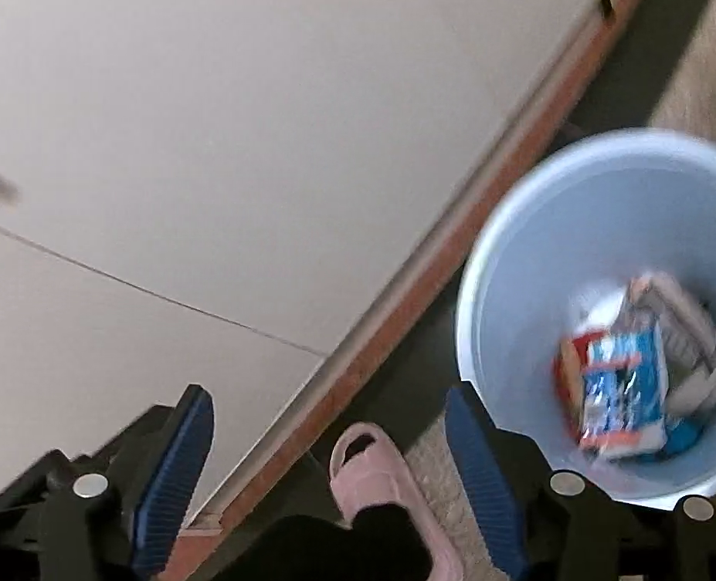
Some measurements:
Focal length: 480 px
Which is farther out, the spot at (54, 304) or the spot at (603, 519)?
The spot at (54, 304)
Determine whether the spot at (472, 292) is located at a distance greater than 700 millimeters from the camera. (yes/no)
No
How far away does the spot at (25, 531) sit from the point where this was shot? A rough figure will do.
60 millimeters
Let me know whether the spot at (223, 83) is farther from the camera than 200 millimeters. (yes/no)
Yes
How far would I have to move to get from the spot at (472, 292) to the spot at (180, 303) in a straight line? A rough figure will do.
273 millimeters
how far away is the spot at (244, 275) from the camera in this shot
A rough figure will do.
471 millimeters
